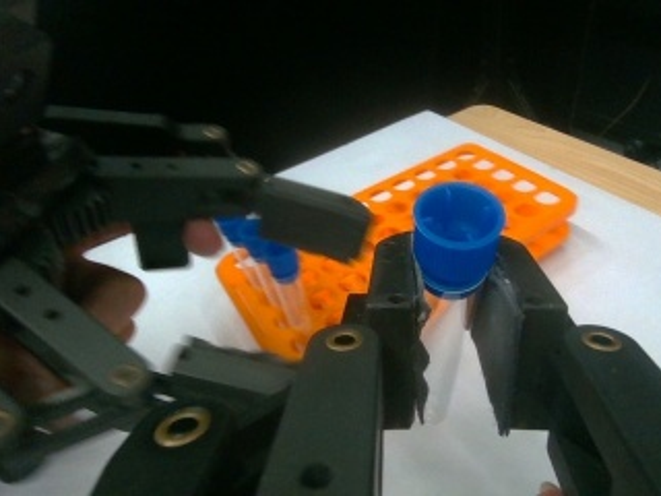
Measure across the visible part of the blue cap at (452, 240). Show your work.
True span ~ 1.5 cm
Endpoints: (414, 240), (498, 240)
Apparent span = 498 - 414 = 84 px
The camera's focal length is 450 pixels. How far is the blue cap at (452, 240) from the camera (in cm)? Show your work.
Depth = focal length * true span / apparent span = 450 * 1.5 / 84 = 8.0 cm
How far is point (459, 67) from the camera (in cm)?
151.5
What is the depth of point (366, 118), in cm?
132.8
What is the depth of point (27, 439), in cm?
9.4
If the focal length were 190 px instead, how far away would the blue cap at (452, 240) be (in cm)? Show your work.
Depth = focal length * true span / apparent span = 190 * 1.5 / 84 = 3.4 cm
